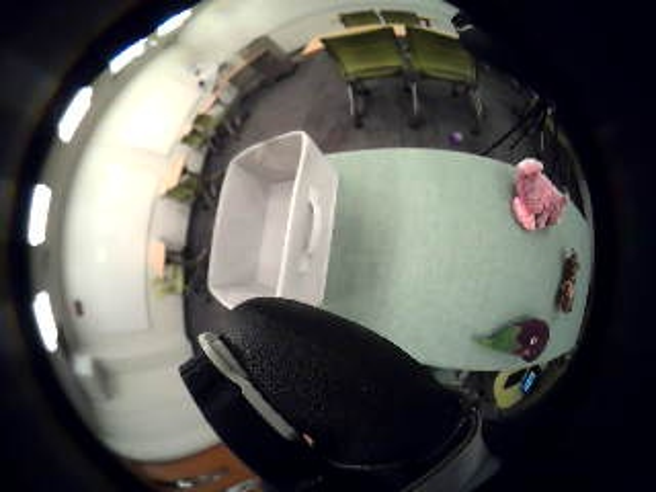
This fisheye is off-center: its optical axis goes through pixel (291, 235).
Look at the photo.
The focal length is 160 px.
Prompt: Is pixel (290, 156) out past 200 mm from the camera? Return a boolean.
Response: True

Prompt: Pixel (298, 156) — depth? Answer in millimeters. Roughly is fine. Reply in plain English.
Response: The camera is 335 mm from pixel (298, 156).

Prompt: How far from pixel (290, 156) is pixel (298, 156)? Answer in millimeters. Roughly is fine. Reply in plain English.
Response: About 19 mm apart.

